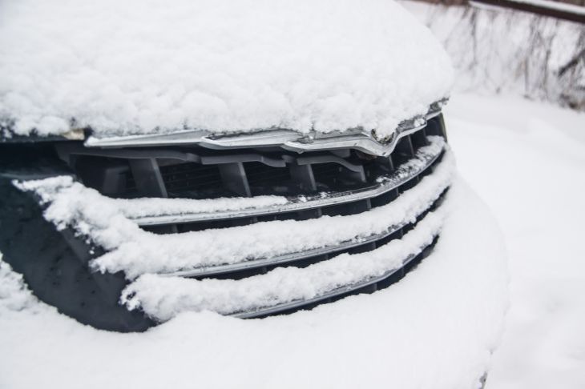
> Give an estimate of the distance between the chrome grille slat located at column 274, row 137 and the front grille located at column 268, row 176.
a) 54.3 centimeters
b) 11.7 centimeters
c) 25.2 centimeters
b
